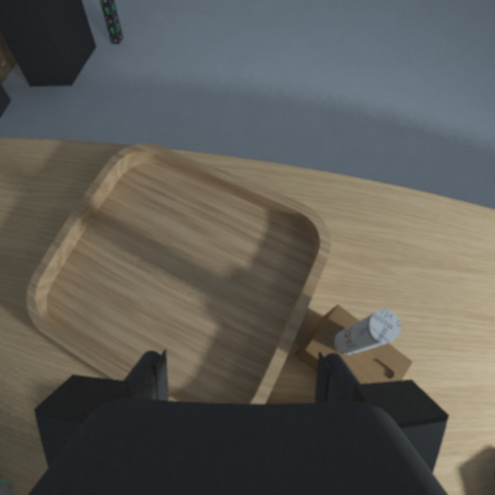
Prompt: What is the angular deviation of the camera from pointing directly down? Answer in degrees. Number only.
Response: 22

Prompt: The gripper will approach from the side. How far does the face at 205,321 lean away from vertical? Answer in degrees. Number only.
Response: 90

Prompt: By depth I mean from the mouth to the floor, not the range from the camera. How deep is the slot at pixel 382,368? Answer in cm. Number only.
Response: 0.3

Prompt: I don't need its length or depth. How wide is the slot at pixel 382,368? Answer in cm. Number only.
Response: 0.7

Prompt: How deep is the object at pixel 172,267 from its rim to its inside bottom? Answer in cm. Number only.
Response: 2.1

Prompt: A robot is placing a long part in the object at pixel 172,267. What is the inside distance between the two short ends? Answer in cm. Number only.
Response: 19.8

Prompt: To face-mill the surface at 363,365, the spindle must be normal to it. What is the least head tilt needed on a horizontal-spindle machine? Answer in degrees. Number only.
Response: 90

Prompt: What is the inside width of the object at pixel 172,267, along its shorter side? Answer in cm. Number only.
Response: 17.8

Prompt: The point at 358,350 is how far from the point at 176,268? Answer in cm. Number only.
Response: 16.2

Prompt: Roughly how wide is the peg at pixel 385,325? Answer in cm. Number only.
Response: 1.9

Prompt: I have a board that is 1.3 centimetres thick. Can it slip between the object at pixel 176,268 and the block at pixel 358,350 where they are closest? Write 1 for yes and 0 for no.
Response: 0

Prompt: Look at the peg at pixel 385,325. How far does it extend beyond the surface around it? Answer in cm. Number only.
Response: 7.0

